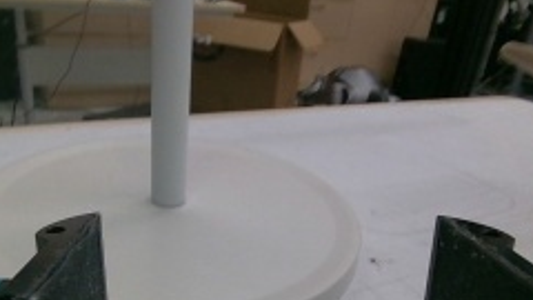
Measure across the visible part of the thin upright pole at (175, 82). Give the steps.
Physical size ≈ 1.8 cm
Endpoints: (152, 82), (189, 82)
Apparent size = 189 − 152 = 37 px
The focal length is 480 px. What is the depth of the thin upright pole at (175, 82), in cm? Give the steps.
Distance from the camera = focal length × physical size / apparent size = 480 × 1.8 / 37 = 23.4 cm
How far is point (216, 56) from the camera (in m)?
2.414
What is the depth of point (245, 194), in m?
0.288
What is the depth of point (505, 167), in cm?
39.9
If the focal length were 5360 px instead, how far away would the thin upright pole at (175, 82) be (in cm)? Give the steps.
Distance from the camera = focal length × physical size / apparent size = 5360 × 1.8 / 37 = 260.8 cm
